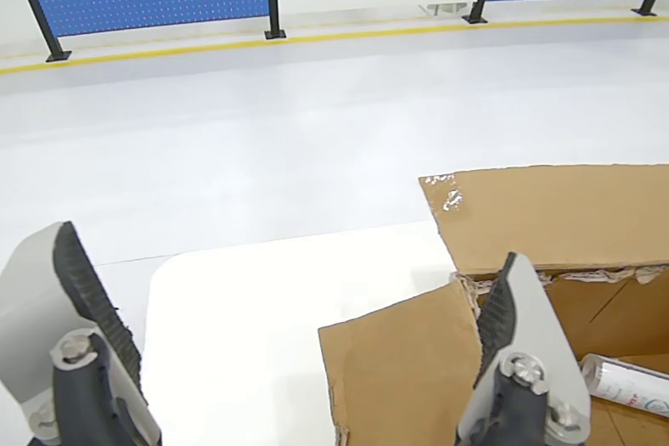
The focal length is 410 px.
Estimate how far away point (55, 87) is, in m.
2.322
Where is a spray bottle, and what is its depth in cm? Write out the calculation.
Pixel: (653, 393)
Endpoints: (651, 413), (663, 373)
Size in the image = √((663 − 651)² + (413 − 373)²) = 42 px
Actual size ≈ 3.9 cm
Depth = focal length × actual size / size in the image = 410 × 3.9 / 42 = 38.1 cm
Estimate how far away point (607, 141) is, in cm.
186.9
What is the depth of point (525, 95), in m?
2.147
